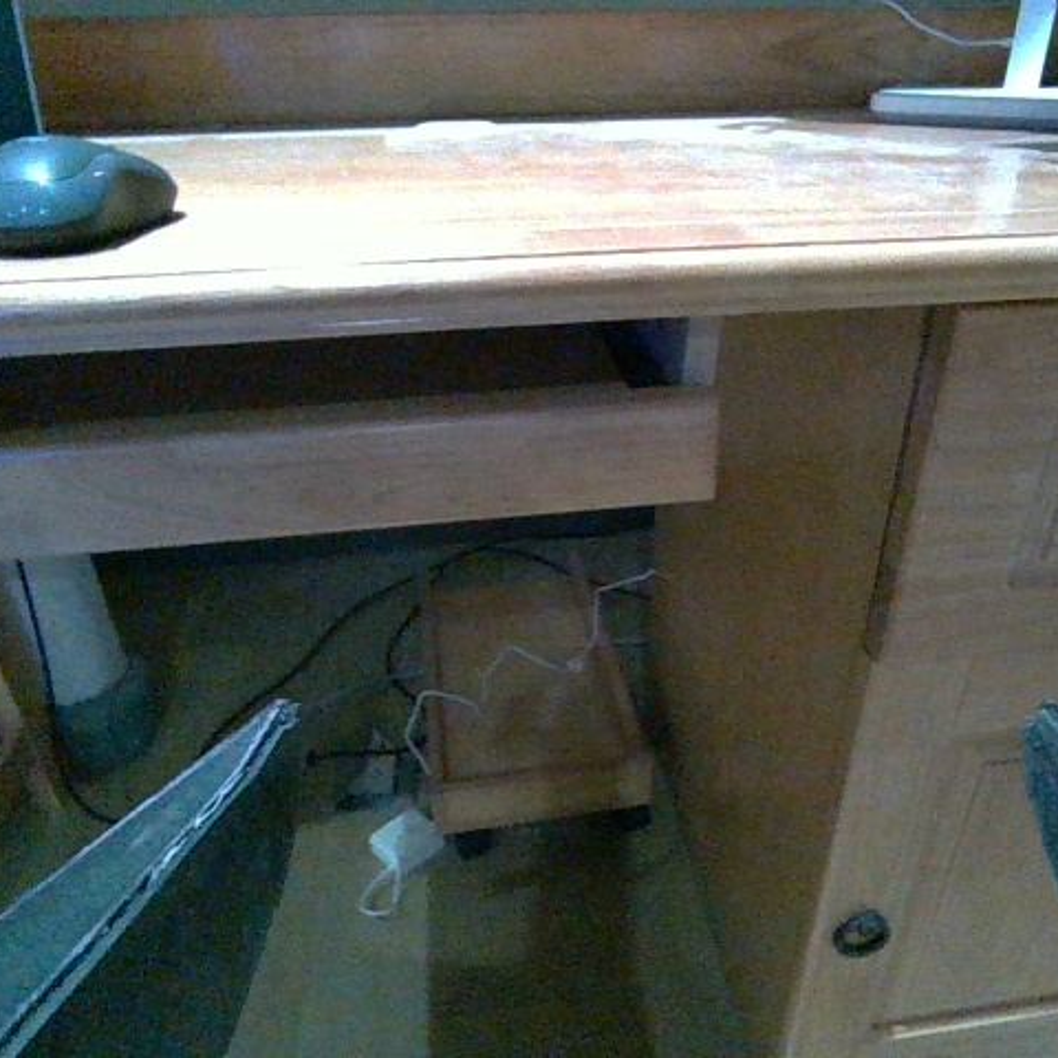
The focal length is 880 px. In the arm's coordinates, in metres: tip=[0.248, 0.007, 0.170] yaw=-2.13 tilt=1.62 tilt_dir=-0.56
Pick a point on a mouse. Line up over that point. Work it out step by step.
Mouse: at (62, 195)
Going straight down, the gripper lands at: (653, 802)
Offset right in the picture ≈ -0.200 m
Offset up in the picture ≈ 0.265 m
Picture right, in the arm's axes = (cos(yaw), sin(yaw)) = (cos(-2.13), sin(-2.13)) = (-0.531, -0.848)
Picture up, in the arm's axes = (-sin(yaw), cos(yaw)) = (0.848, -0.531)
Move = offset right * picture right + offset up * picture up = -0.200 * (-0.531, -0.848) + 0.265 * (0.848, -0.531) = (0.331, 0.029) m
New position = tip + move = (0.248, 0.007) + (0.331, 0.029) = (0.579, 0.036) m
Length of the move = sqrt(0.331^2 + 0.029^2) = 0.332 m
Lined up to begin with (within 0.02 m)? 0.332 >= 0.02, so no
